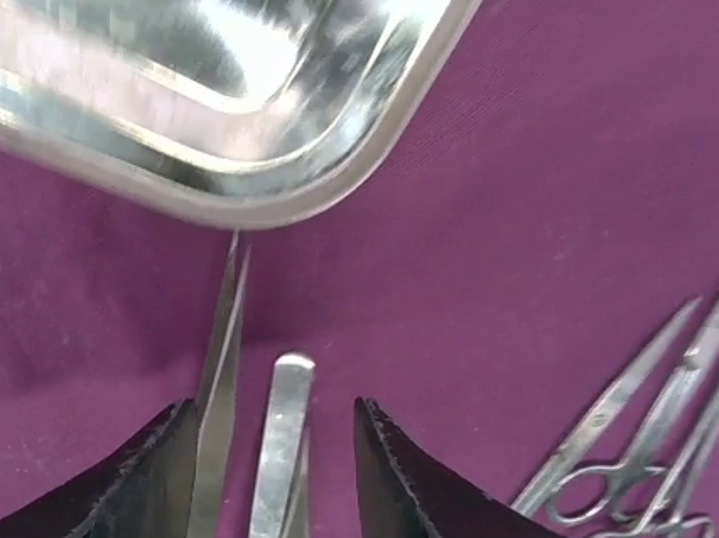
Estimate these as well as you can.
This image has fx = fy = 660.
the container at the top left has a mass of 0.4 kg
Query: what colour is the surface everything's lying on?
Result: purple
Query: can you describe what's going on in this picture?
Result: a shiny silver tray sits at the top left on a purple surface, with a couple of tweezer-like tools below it. more slim metal tools, including some with finger loops, are at the lower right. two dark gripper fingers poke in from the bottom edge.
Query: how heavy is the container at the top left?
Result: it has a mass of 0.4 kg.
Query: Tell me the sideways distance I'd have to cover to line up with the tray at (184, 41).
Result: 17 mm left
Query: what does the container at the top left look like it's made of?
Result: it looks like it's made of shiny metal.
